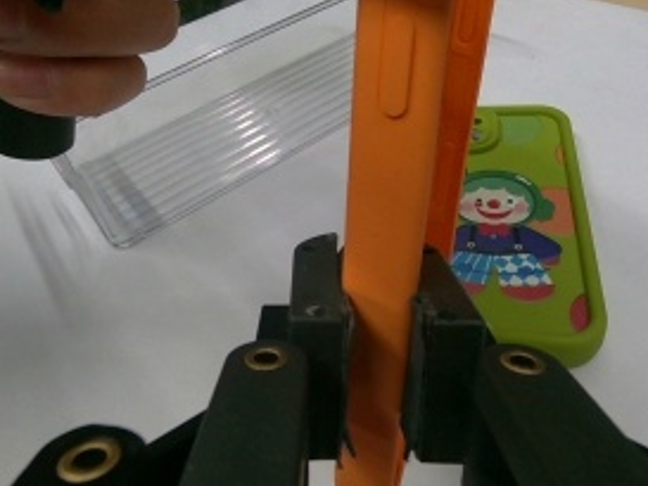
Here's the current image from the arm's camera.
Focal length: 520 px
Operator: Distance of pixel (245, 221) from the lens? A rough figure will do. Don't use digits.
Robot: Twenty-six centimetres
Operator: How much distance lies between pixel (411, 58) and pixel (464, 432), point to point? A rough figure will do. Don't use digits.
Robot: Five centimetres
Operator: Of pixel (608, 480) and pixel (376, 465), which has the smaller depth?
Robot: Pixel (608, 480)
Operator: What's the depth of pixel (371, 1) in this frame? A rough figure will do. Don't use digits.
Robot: Six centimetres
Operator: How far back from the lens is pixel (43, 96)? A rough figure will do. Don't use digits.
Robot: Fourteen centimetres
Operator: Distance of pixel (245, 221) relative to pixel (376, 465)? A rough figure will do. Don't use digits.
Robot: Nineteen centimetres
